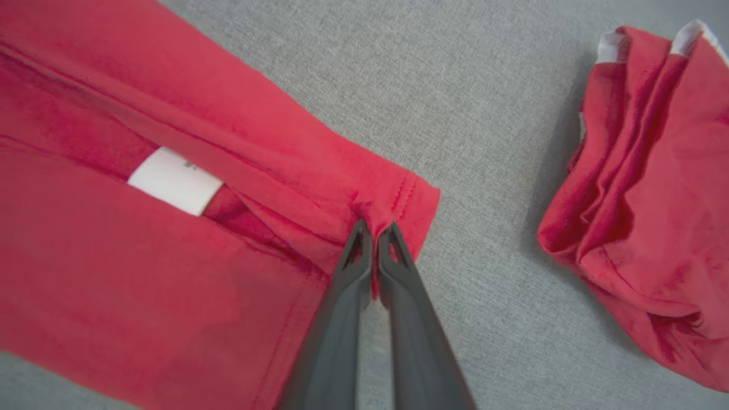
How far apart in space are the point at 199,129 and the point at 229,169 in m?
0.017

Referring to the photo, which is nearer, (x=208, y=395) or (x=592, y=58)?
(x=208, y=395)

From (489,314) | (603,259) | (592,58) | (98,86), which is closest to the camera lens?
(98,86)

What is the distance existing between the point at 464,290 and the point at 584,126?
4.16 inches

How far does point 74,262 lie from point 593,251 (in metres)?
0.206

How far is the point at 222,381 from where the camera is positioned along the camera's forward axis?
105mm

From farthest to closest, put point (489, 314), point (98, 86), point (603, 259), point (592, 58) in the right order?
1. point (592, 58)
2. point (489, 314)
3. point (603, 259)
4. point (98, 86)

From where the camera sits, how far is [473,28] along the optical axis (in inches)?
6.07

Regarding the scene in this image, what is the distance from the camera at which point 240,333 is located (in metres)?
0.106

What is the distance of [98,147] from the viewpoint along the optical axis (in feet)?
0.337

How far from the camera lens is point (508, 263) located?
0.490 feet

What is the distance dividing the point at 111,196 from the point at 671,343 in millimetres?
273

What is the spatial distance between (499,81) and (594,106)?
51mm

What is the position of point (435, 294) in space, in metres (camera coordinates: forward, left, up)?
(0.139, -0.036, -0.045)

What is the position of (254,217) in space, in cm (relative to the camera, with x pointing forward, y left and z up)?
(11.0, 4.3, -0.5)

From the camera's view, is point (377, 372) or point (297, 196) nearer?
point (297, 196)

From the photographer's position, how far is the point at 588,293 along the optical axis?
0.534 ft

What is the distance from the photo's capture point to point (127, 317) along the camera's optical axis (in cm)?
9.9

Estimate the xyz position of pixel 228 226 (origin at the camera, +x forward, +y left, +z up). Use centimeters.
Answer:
(10.8, 5.3, -0.9)

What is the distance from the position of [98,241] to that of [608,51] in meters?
0.265

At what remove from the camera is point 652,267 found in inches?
5.53

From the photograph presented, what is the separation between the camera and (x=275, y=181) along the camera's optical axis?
0.105m
